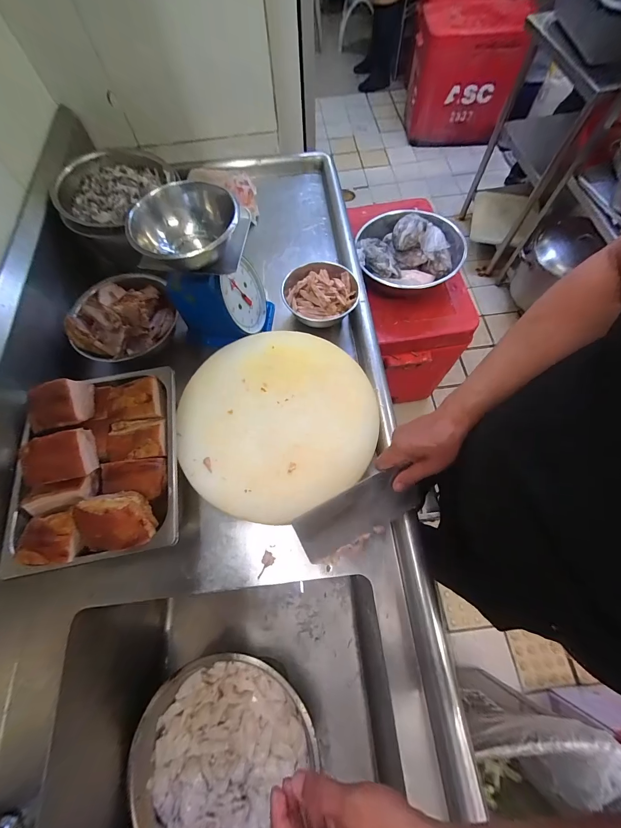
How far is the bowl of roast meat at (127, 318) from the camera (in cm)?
65.9
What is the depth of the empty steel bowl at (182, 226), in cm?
48.8
